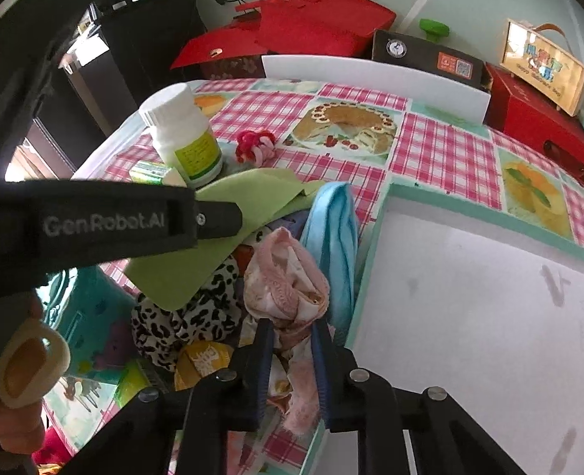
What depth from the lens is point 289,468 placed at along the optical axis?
106mm

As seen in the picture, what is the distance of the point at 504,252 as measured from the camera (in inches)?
6.20

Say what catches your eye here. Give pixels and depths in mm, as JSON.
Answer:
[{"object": "crumpled pink floral fabric", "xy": [284, 281], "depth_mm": 111}, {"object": "white teal-rimmed tray", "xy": [372, 256], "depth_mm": 154}]

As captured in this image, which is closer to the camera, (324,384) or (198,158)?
(324,384)

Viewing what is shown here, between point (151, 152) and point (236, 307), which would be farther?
point (151, 152)

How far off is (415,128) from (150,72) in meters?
0.683

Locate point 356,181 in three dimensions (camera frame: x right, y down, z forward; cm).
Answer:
(5.8, -5.1, 22.3)

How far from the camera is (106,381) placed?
12.3 centimetres

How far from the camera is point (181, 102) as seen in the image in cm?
17.8

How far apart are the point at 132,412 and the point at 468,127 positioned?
391mm

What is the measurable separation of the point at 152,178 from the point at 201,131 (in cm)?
6.0

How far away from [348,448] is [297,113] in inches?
13.31

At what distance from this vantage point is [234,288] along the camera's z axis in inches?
5.03

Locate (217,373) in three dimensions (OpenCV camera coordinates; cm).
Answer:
(-2.4, 4.3, 7.1)

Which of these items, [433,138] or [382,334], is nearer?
[382,334]

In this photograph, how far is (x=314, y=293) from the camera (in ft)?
0.368

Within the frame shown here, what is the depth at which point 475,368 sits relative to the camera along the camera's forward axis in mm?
118

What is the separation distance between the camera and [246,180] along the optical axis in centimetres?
14.8
